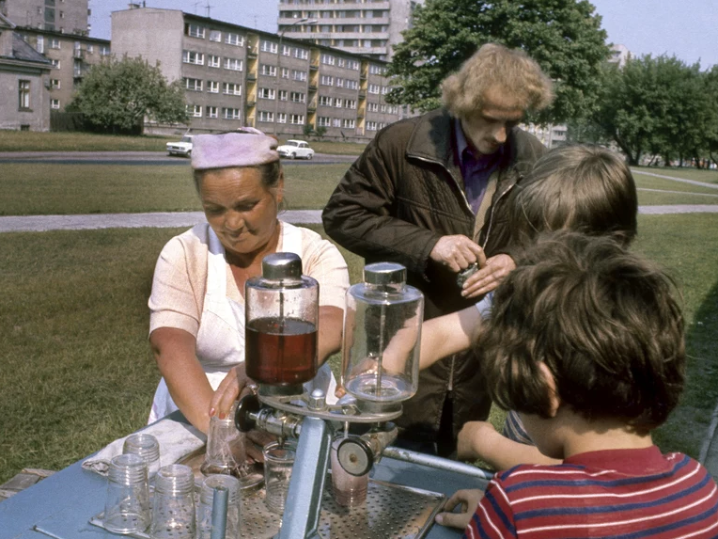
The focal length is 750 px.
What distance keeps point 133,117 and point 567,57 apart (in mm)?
26915

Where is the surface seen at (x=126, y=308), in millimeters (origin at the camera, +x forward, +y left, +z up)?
(6559, 2014, -334)

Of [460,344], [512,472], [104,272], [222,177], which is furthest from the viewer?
[104,272]

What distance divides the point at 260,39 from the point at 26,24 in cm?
2802

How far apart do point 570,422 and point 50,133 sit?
142ft

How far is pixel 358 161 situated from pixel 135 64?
48.3m

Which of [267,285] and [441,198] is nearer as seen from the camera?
[267,285]

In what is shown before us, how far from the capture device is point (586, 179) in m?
1.77

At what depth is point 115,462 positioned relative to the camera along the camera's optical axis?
1.31 meters

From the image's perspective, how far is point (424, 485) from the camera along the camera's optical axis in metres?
1.61

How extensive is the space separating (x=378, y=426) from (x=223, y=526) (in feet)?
0.93

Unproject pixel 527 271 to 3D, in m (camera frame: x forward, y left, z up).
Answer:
(1.15, -0.26, 0.00)

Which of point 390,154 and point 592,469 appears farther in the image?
point 390,154

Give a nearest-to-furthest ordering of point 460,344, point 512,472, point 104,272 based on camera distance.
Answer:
1. point 512,472
2. point 460,344
3. point 104,272

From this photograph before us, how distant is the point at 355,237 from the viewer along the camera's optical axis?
2656 millimetres

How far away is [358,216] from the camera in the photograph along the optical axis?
106 inches

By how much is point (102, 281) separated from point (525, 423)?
694 cm

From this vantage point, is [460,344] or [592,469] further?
[460,344]

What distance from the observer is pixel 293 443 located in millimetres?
1345

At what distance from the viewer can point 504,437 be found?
1.65 meters

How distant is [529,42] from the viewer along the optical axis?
116 ft

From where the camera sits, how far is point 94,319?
616 cm

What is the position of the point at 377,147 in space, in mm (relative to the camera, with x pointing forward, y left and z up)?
(2680, -65, 433)
